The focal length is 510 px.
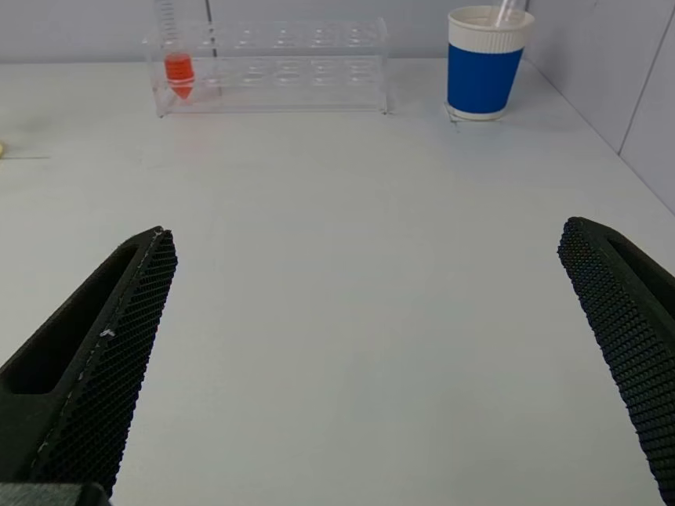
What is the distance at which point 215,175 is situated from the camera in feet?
1.399

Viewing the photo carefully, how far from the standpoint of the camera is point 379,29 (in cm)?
65.3

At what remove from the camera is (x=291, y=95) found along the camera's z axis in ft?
1.770

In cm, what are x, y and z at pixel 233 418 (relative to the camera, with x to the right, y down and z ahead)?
(-5.0, 8.0, 24.4)

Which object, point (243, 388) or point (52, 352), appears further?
point (243, 388)

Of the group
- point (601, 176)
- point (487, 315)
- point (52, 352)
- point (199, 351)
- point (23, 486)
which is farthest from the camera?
point (601, 176)

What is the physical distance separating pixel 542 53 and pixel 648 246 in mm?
347

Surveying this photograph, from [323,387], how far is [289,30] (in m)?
0.531

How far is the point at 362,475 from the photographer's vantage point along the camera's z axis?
221mm

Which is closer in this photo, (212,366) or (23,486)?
(23,486)

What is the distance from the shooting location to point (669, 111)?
38.6cm

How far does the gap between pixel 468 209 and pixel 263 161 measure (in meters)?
0.178

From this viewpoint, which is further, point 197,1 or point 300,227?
point 197,1

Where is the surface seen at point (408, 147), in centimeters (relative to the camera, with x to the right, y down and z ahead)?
(6.3, -9.5, 46.4)

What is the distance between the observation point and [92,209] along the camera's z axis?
386 mm

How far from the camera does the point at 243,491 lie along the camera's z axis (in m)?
0.215

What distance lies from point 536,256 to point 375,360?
143mm

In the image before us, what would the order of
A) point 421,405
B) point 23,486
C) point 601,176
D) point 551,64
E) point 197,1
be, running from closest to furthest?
1. point 23,486
2. point 421,405
3. point 601,176
4. point 551,64
5. point 197,1

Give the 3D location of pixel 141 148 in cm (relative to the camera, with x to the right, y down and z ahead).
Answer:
(-18.0, -9.6, 46.5)

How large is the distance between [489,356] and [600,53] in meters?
0.356

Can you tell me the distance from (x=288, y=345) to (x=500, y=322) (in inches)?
4.80

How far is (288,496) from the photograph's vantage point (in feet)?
0.703

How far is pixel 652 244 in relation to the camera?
35.4 centimetres
